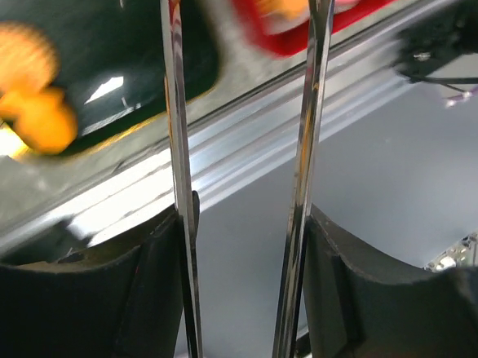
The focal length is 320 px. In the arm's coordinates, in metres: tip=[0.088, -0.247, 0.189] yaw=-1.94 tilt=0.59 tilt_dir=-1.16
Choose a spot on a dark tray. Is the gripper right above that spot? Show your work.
Dark tray: pixel (96, 11)
Where the gripper would land: (171, 101)
Error right in the picture ~ -0.048 m
Error up in the picture ~ 0.076 m
Picture right, in the arm's axes = (cos(yaw), sin(yaw)) = (cos(-1.94), sin(-1.94)) = (-0.361, -0.933)
Picture up, in the arm's axes = (-sin(yaw), cos(yaw)) = (0.933, -0.361)
Move = error right * picture right + error up * picture up = -0.048 * (-0.361, -0.933) + 0.076 * (0.933, -0.361) = (0.088, 0.017) m
Goal = tip + move = (0.088, -0.247) + (0.088, 0.017) = (0.176, -0.230) m
Distance to move = sqrt(0.088**2 + 0.017**2) = 0.090 m
Lined up (within 0.02 m)? 0.090 >= 0.02, so no
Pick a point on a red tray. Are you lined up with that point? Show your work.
Red tray: pixel (285, 44)
Where the gripper would land: (171, 101)
Error right in the picture ~ 0.092 m
Error up in the picture ~ 0.052 m
Picture right, in the arm's axes = (cos(yaw), sin(yaw)) = (cos(-1.94), sin(-1.94)) = (-0.361, -0.933)
Picture up, in the arm's axes = (-sin(yaw), cos(yaw)) = (0.933, -0.361)
Move = error right * picture right + error up * picture up = 0.092 * (-0.361, -0.933) + 0.052 * (0.933, -0.361) = (0.015, -0.105) m
Goal = tip + move = (0.088, -0.247) + (0.015, -0.105) = (0.103, -0.352) m
Distance to move = sqrt(0.015**2 + (-0.105)**2) = 0.106 m
Lined up (within 0.02 m)? 0.106 >= 0.02, so no
